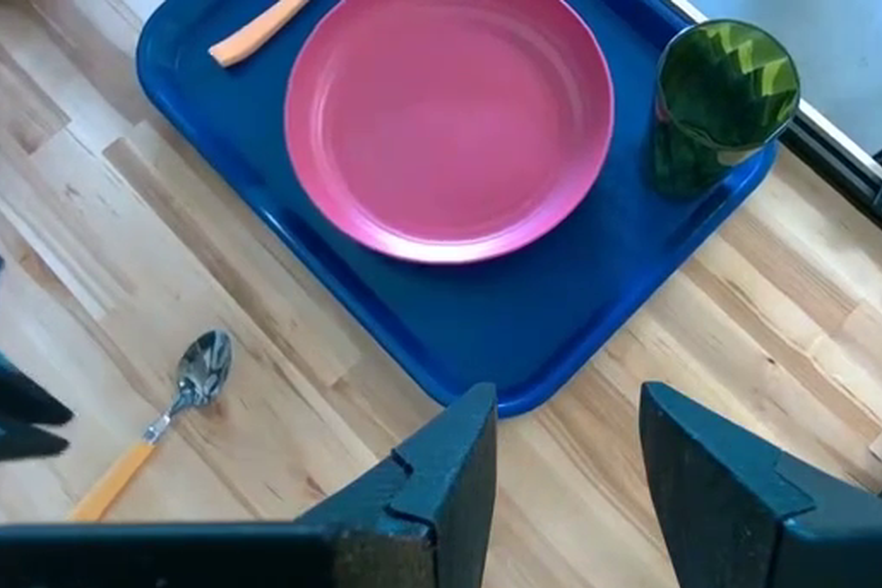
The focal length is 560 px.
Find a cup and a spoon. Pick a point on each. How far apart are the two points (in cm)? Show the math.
Cup: pixel (727, 102), depth ≈ 39.3 cm
Spoon: pixel (206, 360), depth ≈ 41.7 cm
Gap in the image plane ≈ 42.6 cm
Depth gap = 41.7 − 39.3 = 2.4 cm
Distance = √(gap in the image plane² + depth gap²) = √(42.6² + 2.4²) = 42.7 cm
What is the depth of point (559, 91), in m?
0.45
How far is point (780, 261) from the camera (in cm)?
44.3
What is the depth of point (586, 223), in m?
0.45
